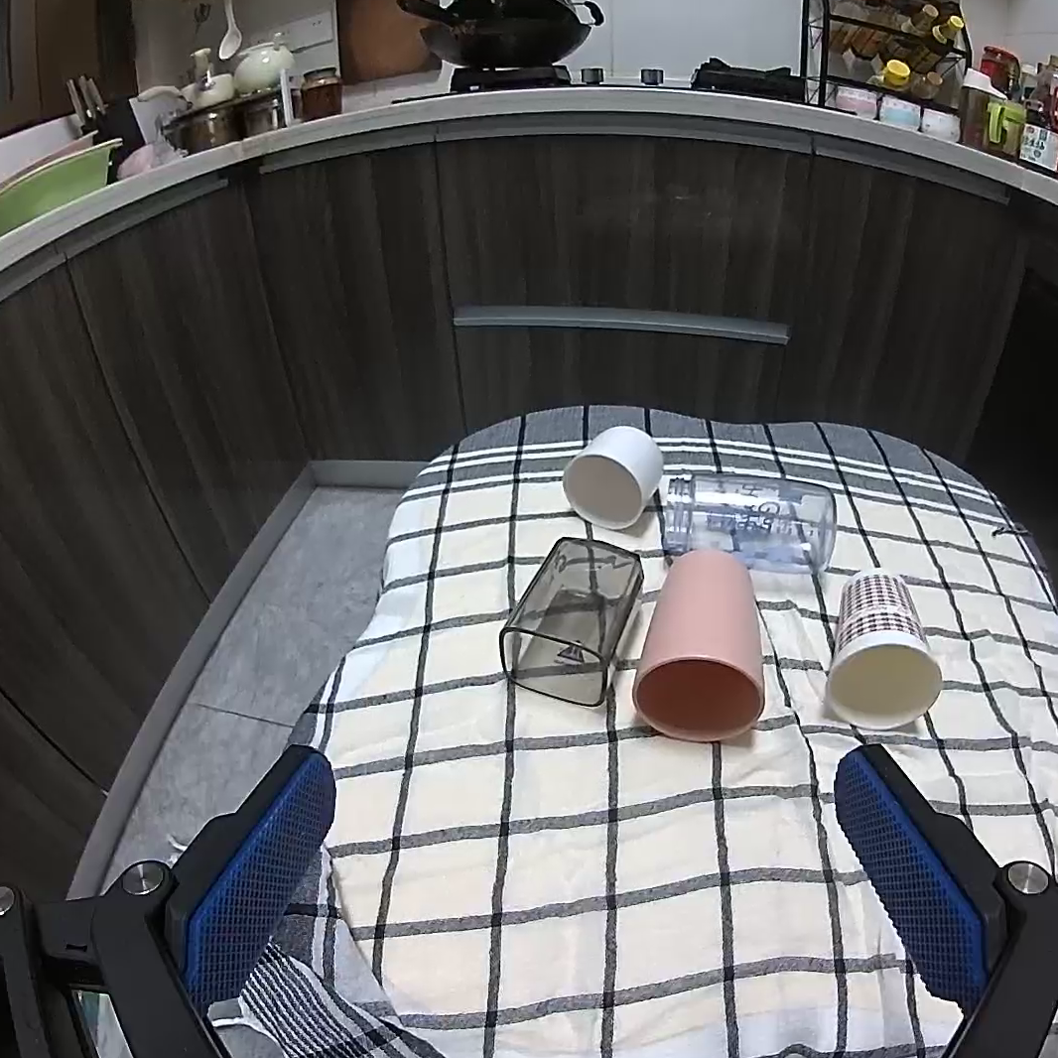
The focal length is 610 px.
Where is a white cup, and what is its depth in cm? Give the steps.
Pixel: (614, 477)
Opposite edges: (581, 516), (653, 439)
Size in pixels = √((653 - 581)² + (516 - 439)²) = 105 px
Physical size ≈ 8.5 cm
Distance from the camera = focal length · physical size / size in pixels = 610 · 8.5 / 105 = 49.4 cm
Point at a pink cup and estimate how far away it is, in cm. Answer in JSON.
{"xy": [699, 646], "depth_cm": 31.2}
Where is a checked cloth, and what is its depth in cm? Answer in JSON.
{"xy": [642, 877], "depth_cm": 28.8}
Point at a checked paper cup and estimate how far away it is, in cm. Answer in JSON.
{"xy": [882, 651], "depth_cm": 31.7}
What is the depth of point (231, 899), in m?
0.066
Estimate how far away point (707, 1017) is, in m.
0.231
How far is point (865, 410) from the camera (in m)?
1.025
